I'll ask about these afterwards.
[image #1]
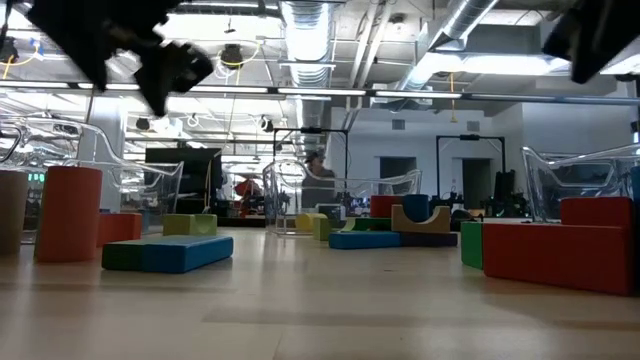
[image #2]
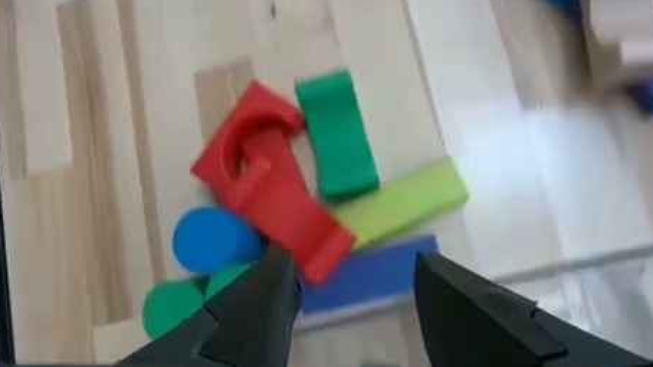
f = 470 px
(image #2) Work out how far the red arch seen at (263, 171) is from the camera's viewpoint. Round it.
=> 22 cm
